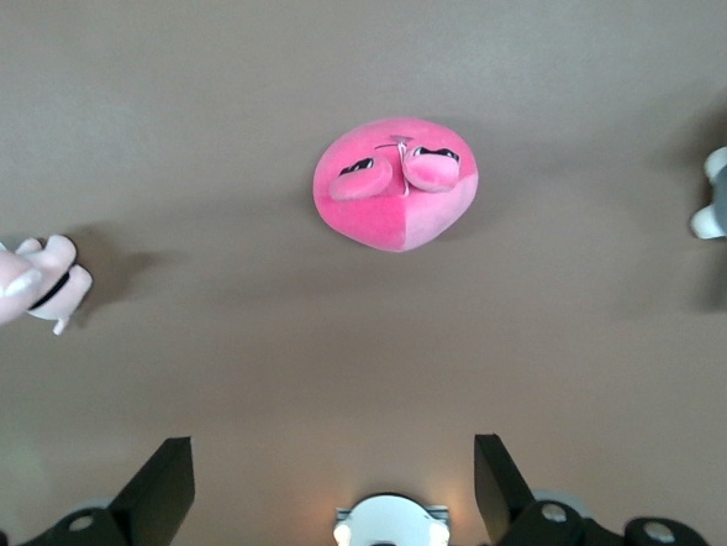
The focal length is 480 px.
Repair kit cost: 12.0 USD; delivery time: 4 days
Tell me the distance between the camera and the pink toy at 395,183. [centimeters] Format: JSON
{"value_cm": 46.2}
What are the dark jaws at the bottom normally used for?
They are normally used for gripping and holding objects.
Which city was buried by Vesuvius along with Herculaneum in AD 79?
Pompeii was buried by the eruption of Vesuvius in AD 79.
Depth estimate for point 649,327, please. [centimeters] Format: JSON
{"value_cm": 64.5}
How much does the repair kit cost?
The repair kit costs 12.0 USD.
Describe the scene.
A rounded plush with a sleepy-looking face sits on a plain greyish-beige surface. Parts of two other objects show at the left and right edges, one pale pink and one white and grey. Dark gripper parts and a white rounded piece with glowing lights are at the bottom.
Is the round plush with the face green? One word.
Pink.
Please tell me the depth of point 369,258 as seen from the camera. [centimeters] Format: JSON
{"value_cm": 66.0}
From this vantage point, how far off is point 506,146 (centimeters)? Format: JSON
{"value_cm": 59.4}
